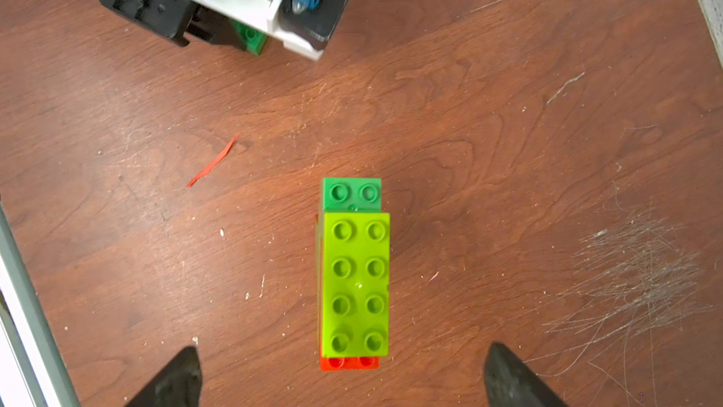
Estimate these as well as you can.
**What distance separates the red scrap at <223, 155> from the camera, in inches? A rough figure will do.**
12 inches.

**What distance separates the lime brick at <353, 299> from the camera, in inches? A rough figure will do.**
6 inches.

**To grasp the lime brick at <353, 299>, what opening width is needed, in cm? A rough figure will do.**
3 centimetres.

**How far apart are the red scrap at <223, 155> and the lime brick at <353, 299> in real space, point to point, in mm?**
194 millimetres.

